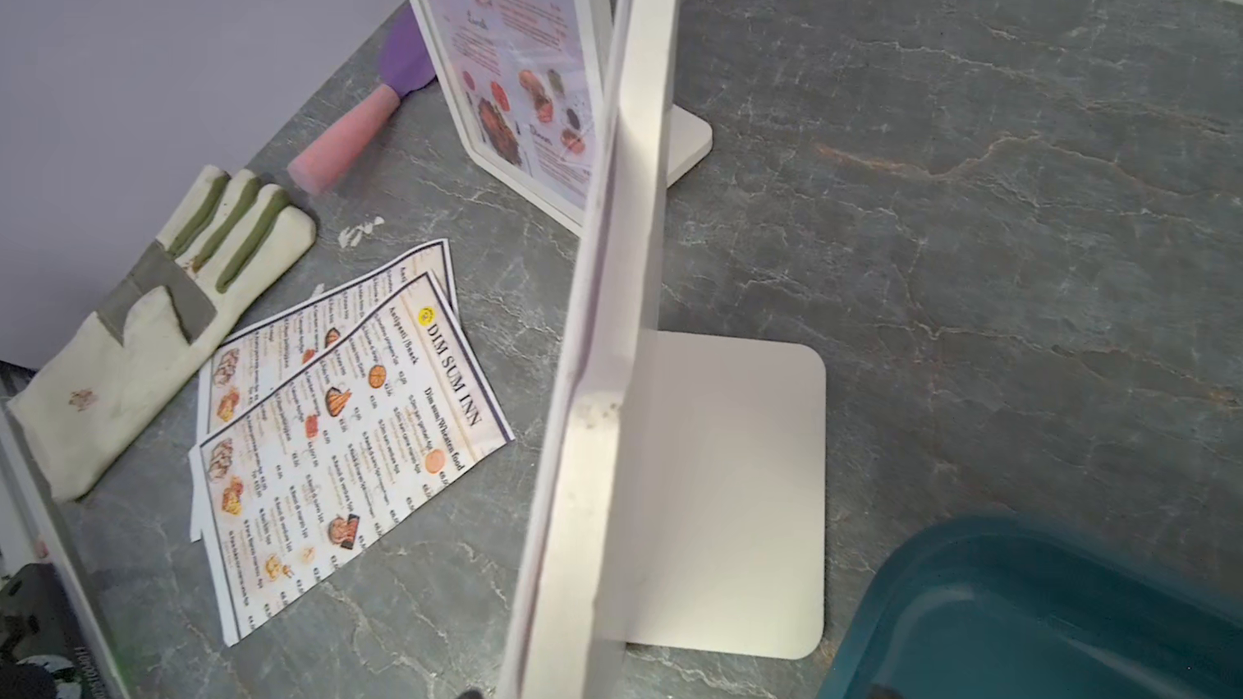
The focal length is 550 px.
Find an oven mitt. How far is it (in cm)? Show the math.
Pixel: (233, 239)
Edge pixels: (33, 453), (276, 186)
Span in the image = √((276 − 33)² + (453 − 186)²) = 361 px
Physical span ≈ 25.9 cm
Distance = focal length × physical span ÷ span in the image = 550 × 25.9 ÷ 361 = 39.5 cm
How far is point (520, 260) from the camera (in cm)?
36.6
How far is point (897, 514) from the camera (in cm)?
26.8
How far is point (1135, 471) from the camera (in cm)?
25.1
